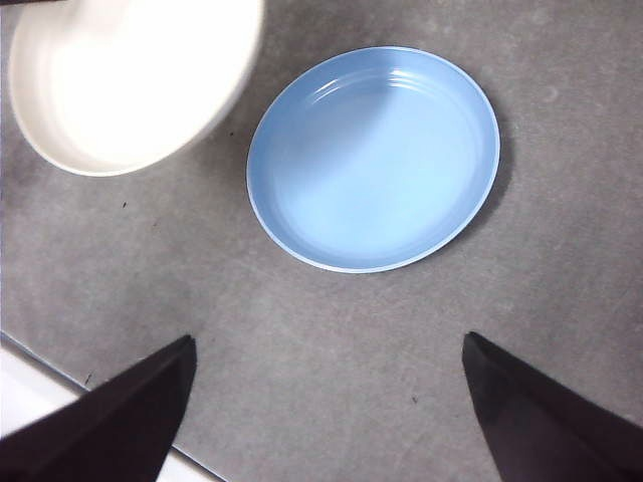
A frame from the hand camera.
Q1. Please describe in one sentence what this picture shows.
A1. Two shallow oval dishes rest on a mottled grey surface, with the dark fingers of a gripper visible at the lower edge of the view.

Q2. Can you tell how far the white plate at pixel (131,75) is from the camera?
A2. Depth: 35.2 cm.

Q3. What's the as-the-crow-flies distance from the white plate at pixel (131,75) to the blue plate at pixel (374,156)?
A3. It's about 20.0 cm.

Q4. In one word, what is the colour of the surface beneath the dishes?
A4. Grey

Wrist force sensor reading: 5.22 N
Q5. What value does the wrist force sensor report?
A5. 5.22 N

